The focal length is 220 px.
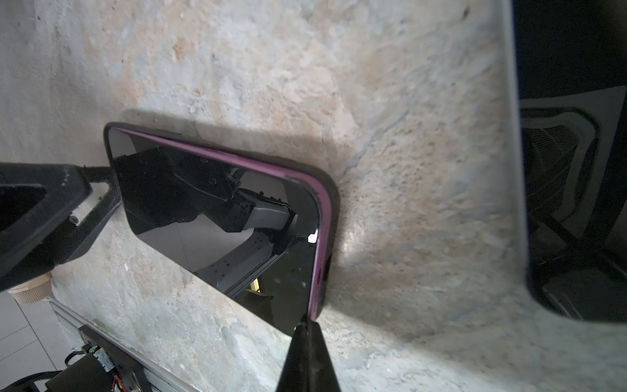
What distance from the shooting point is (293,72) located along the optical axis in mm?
79

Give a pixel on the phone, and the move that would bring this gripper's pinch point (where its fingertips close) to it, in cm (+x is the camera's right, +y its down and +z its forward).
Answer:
(220, 220), offset (-4.0, -4.6, 1.5)

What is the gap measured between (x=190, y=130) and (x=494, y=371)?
0.525 feet

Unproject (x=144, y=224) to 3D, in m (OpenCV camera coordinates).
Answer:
(-0.105, 0.008, 0.146)

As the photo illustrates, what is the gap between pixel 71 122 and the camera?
0.174m

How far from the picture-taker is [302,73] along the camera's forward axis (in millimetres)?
78

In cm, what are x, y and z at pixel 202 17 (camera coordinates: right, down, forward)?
(-4.1, -7.4, 9.0)

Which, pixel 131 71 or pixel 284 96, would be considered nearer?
pixel 284 96

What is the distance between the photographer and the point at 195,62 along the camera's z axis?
0.323 ft

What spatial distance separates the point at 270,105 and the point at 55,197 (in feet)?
0.375

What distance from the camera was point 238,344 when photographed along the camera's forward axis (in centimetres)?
15.7

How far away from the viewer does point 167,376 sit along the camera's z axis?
0.836ft

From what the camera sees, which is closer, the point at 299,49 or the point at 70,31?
the point at 299,49

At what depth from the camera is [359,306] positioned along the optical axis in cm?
9.7

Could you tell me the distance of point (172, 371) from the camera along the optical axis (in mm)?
245

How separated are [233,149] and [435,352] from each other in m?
0.118

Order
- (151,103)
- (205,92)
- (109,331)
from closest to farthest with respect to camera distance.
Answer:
1. (205,92)
2. (151,103)
3. (109,331)

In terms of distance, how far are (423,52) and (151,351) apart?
0.353 meters
